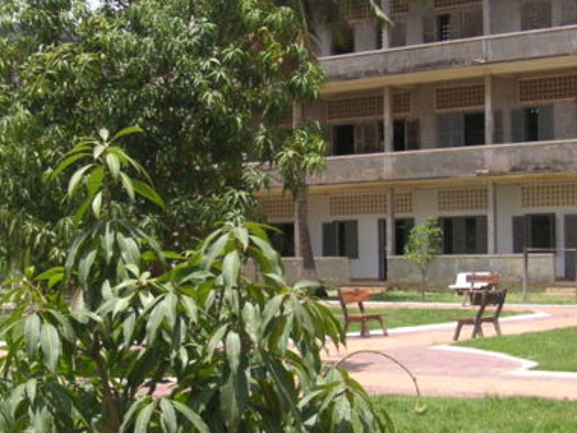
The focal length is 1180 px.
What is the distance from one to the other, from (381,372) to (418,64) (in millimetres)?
26385

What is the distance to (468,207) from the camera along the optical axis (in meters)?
41.8

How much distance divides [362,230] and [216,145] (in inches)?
1184

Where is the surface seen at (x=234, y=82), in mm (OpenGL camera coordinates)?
(-681, 1674, -14826)

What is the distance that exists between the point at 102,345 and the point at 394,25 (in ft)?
129

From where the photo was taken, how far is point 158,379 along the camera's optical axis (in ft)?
9.73

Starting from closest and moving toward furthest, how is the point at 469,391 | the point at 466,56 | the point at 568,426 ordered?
the point at 568,426 < the point at 469,391 < the point at 466,56

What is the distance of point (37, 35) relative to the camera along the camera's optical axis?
50.3ft

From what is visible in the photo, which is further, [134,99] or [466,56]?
[466,56]

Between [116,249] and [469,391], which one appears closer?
[116,249]

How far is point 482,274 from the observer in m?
36.5

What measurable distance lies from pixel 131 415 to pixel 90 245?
543 millimetres

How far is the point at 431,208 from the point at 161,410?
40175 millimetres

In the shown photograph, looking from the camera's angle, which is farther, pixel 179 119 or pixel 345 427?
pixel 179 119

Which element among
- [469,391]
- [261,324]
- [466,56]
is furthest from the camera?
[466,56]

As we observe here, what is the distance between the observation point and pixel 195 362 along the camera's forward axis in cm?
292

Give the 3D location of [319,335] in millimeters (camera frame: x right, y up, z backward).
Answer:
(76, -293, -2914)

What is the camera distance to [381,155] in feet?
138

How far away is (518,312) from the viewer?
28.3m

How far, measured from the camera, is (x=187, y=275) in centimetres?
300

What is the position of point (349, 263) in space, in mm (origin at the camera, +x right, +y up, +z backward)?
(2284, -1768, -44222)

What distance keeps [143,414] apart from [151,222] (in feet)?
32.5

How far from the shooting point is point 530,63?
3957 cm
